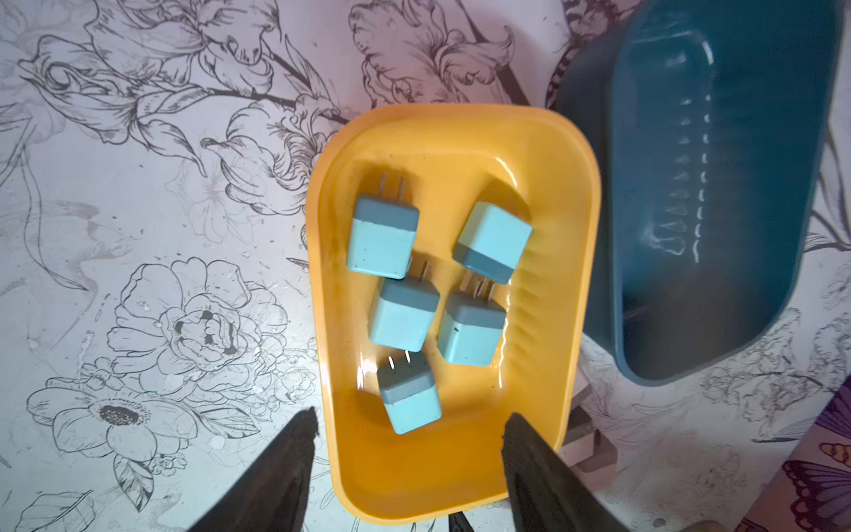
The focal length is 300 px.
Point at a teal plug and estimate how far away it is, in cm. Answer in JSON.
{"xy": [406, 377], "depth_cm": 22.1}
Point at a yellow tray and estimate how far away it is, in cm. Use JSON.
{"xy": [506, 156], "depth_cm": 21.7}
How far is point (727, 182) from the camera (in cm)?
24.9
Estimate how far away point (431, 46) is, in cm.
19.4
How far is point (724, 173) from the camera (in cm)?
24.9
